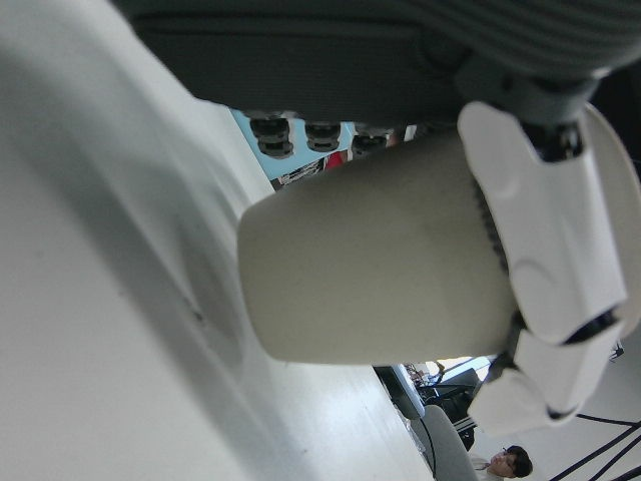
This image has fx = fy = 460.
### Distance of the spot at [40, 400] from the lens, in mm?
67 mm, roughly.

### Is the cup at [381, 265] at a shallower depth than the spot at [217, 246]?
yes

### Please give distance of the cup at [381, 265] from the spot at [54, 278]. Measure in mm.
Just about 66 mm.

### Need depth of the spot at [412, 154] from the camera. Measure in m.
I'd say 0.112 m.

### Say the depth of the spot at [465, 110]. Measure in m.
The spot at [465, 110] sits about 0.078 m away.

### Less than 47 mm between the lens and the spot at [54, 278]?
no

